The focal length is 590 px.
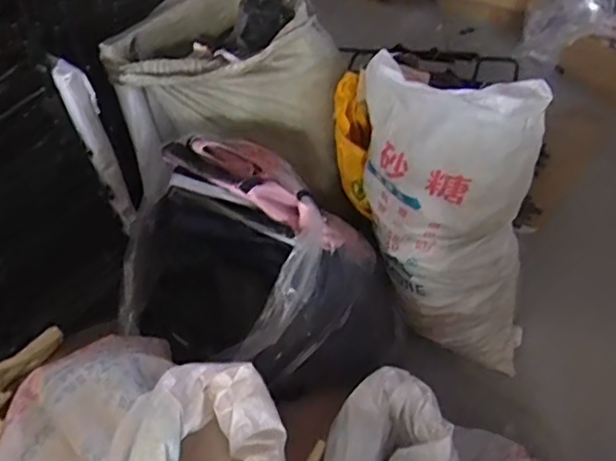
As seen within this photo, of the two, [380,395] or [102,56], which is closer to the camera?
[380,395]

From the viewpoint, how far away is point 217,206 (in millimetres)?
1359

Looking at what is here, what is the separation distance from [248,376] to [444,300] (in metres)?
1.01

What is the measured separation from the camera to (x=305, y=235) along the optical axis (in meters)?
1.37

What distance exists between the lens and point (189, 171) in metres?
1.40

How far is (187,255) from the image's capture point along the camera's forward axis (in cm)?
139.7

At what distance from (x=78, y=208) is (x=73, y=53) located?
0.40 m

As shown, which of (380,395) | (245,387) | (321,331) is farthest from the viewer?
(321,331)

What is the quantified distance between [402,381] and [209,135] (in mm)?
892

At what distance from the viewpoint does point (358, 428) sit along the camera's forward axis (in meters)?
1.13

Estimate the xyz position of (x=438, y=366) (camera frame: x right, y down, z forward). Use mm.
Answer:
(451, 471, 2047)

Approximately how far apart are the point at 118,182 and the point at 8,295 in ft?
1.42

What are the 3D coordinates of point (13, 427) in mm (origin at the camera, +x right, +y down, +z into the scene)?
(-468, 313, 938)

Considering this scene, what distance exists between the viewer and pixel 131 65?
5.102 ft

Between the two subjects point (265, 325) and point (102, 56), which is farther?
point (102, 56)

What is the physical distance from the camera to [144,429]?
78.1 cm

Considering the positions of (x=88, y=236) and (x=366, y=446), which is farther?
(x=88, y=236)

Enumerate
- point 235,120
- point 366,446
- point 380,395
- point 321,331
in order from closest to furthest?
point 366,446, point 380,395, point 321,331, point 235,120

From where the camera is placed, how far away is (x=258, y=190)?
1.32 m

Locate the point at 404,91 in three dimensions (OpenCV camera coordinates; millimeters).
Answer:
(239, -343, 1460)

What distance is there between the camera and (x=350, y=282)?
5.238 ft

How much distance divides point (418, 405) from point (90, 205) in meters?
1.02

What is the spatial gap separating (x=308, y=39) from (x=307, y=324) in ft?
3.05
